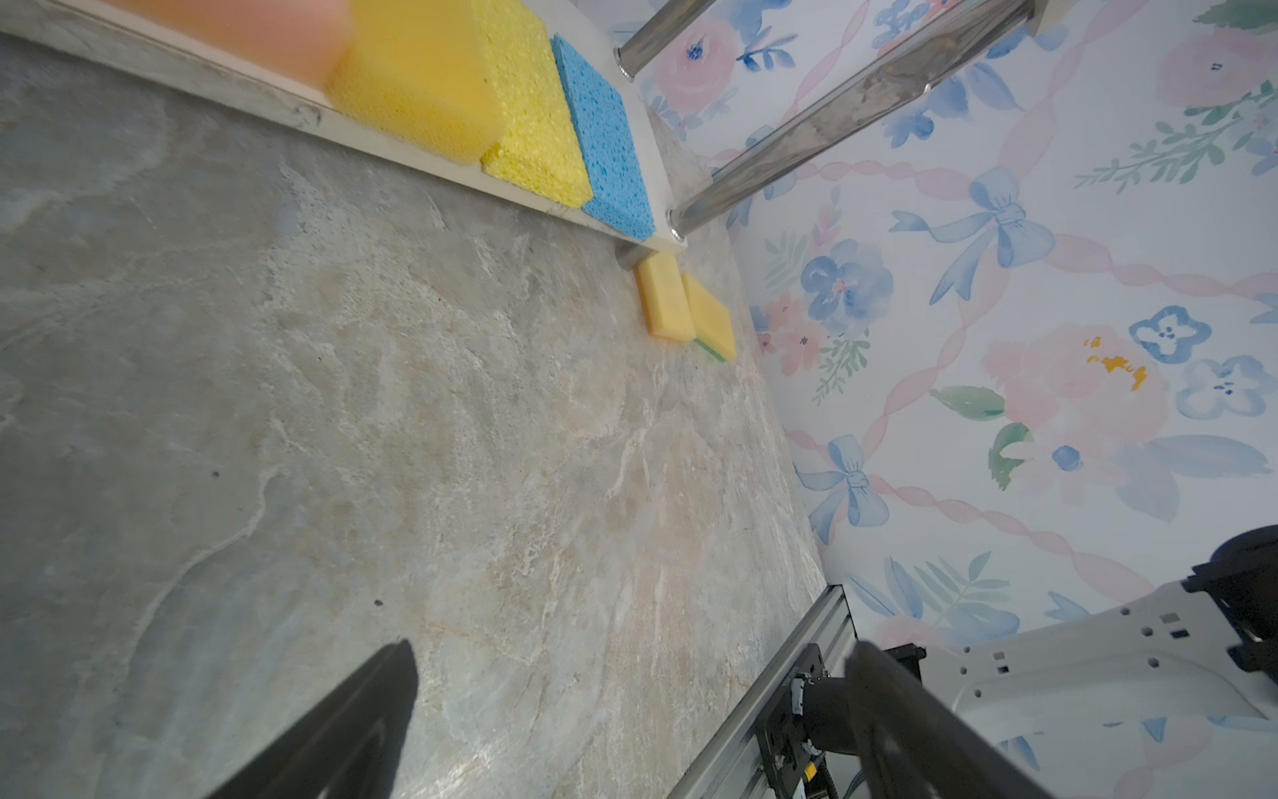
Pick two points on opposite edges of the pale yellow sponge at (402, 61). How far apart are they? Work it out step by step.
Real size ≈ 6.6 cm
Edge pixels: (352, 46), (494, 90)
Apparent size = √((494 - 352)² + (90 - 46)²) = 149 px
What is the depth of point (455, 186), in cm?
30.8
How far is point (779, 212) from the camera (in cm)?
83.4
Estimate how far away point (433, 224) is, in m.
0.284
